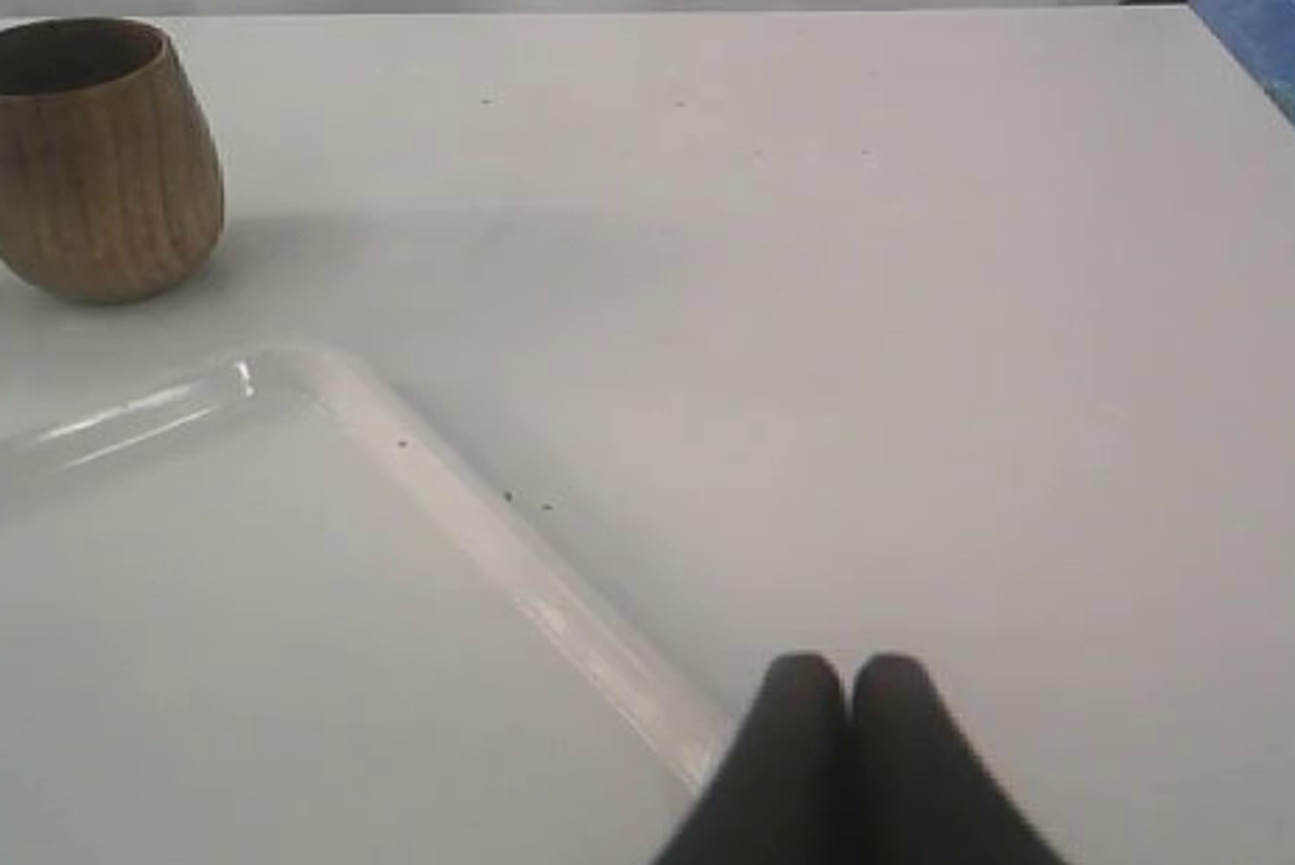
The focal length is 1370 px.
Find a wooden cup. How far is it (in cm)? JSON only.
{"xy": [85, 155], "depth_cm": 42.1}
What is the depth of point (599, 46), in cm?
65.7
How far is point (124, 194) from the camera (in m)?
0.43
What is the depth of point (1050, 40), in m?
0.67
